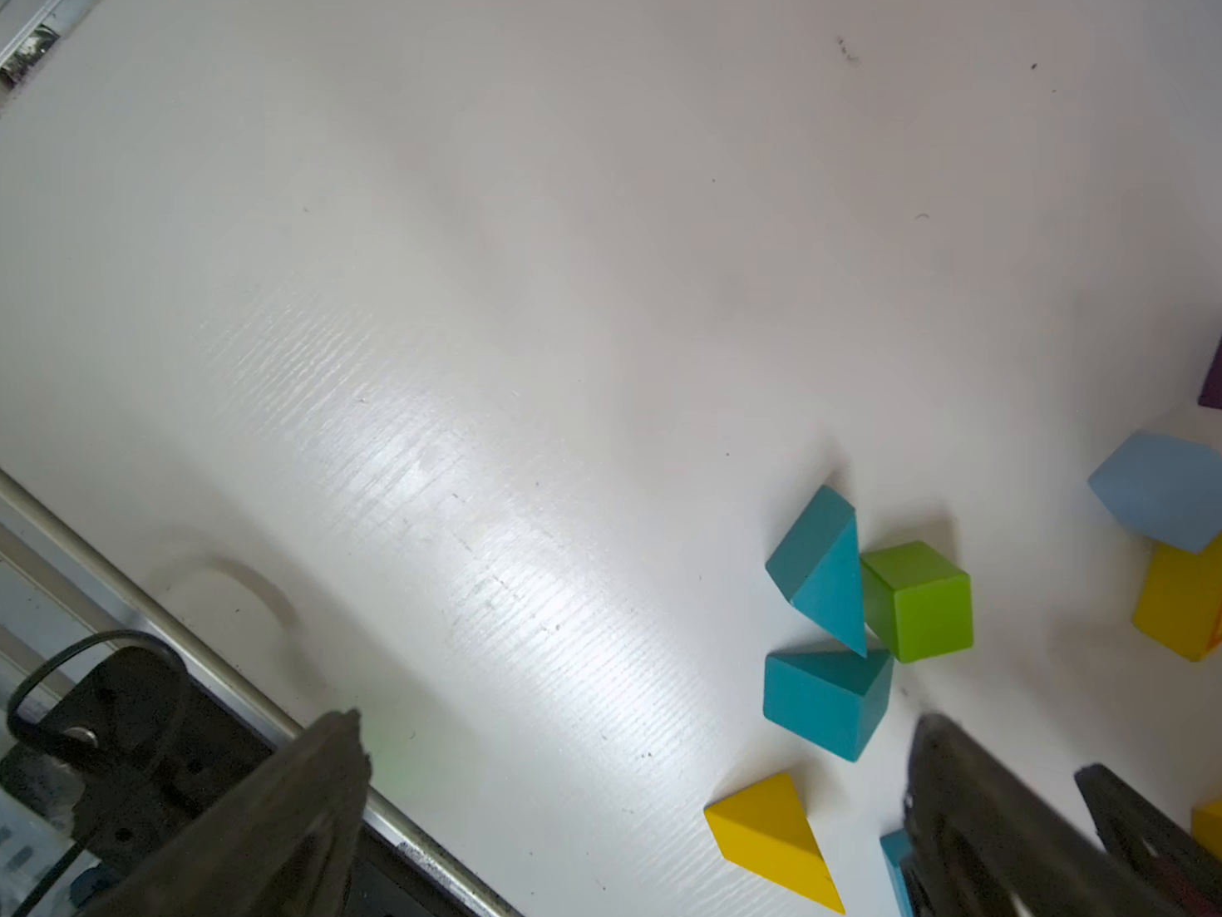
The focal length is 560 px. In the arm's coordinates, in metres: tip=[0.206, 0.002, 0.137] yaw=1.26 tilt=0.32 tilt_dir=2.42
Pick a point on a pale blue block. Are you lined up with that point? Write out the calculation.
Pale blue block: pixel (1166, 485)
Where the gripper would land: (594, 502)
Gap right in the picture ≈ 0.214 m
Gap up in the picture ≈ 0.008 m
Picture right, in the arm's axes = (cos(yaw), sin(yaw)) = (cos(1.26), sin(1.26)) = (0.306, 0.952)
Picture up, in the arm's axes = (-sin(yaw), cos(yaw)) = (-0.952, 0.306)
Move = gap right · picture right + gap up · picture up = 0.214 · (0.306, 0.952) + 0.008 · (-0.952, 0.306) = (0.058, 0.206) m
Goal = tip + move = (0.206, 0.002) + (0.058, 0.206) = (0.264, 0.208) m
Length of the move = √(0.058² + 0.206²) = 0.214 m
Lined up (within 0.02 m)? 0.214 ≥ 0.02, so no
